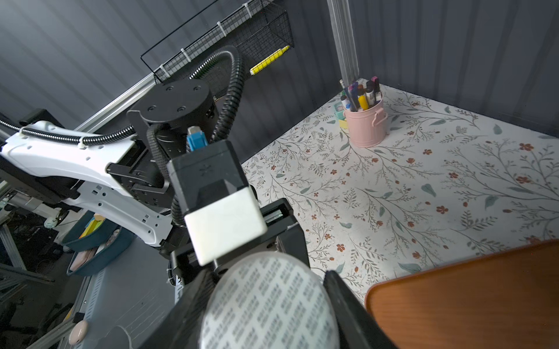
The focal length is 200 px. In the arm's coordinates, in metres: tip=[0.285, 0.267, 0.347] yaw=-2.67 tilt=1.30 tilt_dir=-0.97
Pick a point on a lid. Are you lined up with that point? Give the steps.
Lid: pixel (269, 302)
Where the gripper would land if lowered straight down: (272, 282)
Gap right in the image: about 0.006 m
Gap up in the image: about -0.012 m
Image right, in the arm's axes = (cos(yaw), sin(yaw)) = (cos(-2.67), sin(-2.67)) = (-0.891, -0.454)
Image up, in the arm's axes = (-sin(yaw), cos(yaw)) = (0.454, -0.891)
Move = gap right * image right + gap up * image up = 0.006 * (-0.891, -0.454) + (-0.012) * (0.454, -0.891) = (-0.011, 0.008) m
New position = tip + move = (0.285, 0.267) + (-0.011, 0.008) = (0.274, 0.275) m
Length of the move = sqrt((-0.011)^2 + 0.008^2) = 0.014 m
Lined up (within 0.02 m)? 0.014 < 0.02, so yes
